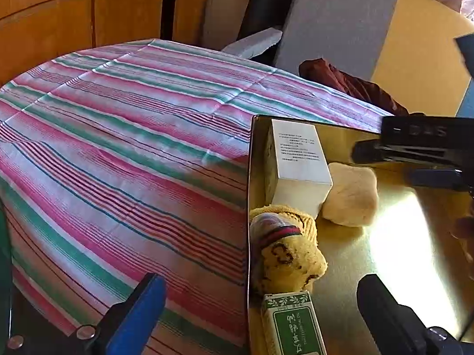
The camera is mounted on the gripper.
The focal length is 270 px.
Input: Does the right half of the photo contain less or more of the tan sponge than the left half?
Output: More.
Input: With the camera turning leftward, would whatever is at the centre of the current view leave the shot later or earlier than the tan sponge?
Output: Later.
